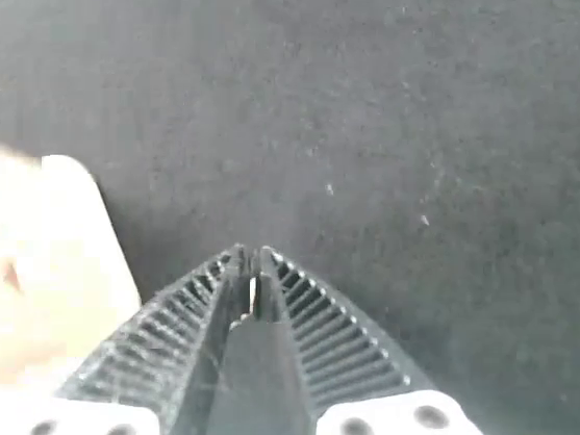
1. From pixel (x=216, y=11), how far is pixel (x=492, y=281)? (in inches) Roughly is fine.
5 inches.
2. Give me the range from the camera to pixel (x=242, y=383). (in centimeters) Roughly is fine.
14 centimeters.
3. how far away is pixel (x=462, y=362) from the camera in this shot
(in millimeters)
133 millimeters.
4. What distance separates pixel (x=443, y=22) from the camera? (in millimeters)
146 millimeters.
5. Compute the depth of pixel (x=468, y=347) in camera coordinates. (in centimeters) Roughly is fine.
13 centimeters.
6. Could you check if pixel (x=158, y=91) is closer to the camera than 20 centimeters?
Yes.
